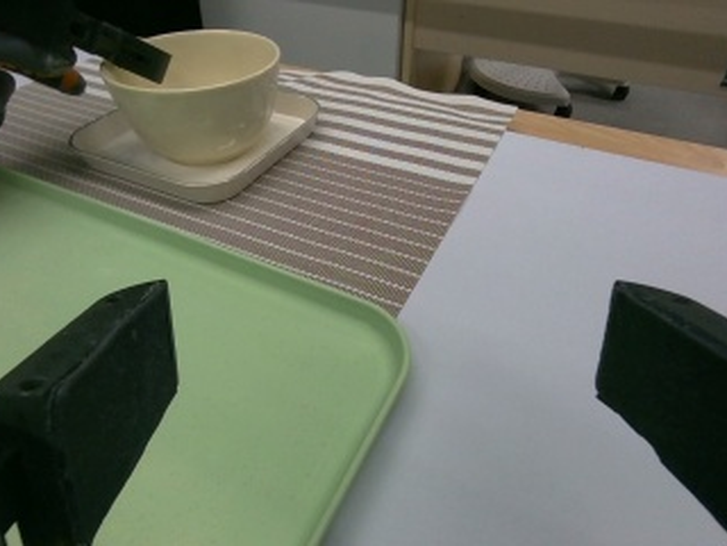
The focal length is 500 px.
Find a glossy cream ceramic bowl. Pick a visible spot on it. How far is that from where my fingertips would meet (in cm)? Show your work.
Where the fingertips would meet: pixel (381, 301), depth ≈ 11.2 cm
Glossy cream ceramic bowl: pixel (196, 117), depth ≈ 31.0 cm
Ahead = object depth − fingertip depth = 31.0 − 11.2 = 19.8 cm
Right of the fingertips ≈ -10.1 cm
Down from the fingertips ≈ -10.4 cm
Straight-line distance = √(ahead² + right² + down²) = √(19.8² + (-10.1)² + (-10.4)²) = 24.5 cm
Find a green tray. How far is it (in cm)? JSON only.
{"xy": [294, 353], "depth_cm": 23.0}
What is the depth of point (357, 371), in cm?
22.3
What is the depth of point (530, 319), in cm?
24.9
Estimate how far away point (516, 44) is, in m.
1.310
